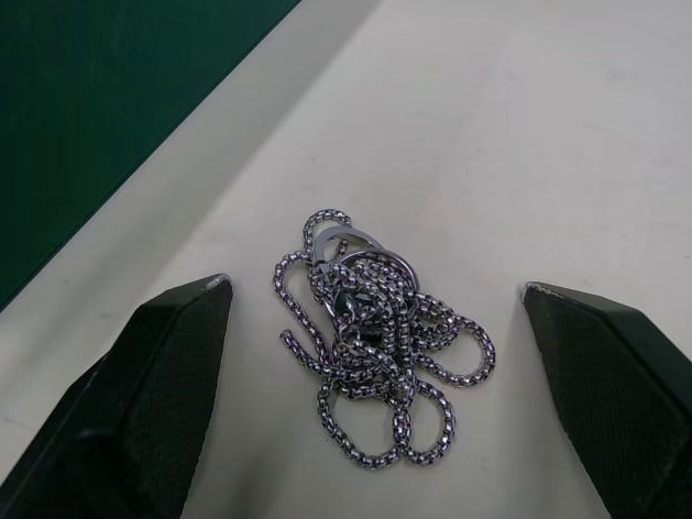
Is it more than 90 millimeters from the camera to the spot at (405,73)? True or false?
True
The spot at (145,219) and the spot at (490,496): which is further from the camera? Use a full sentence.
Between the spot at (145,219) and the spot at (490,496), the object deeper in the scene is the spot at (145,219).
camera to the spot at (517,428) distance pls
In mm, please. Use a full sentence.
From the viewpoint of this photo, the spot at (517,428) is 91 millimeters away.
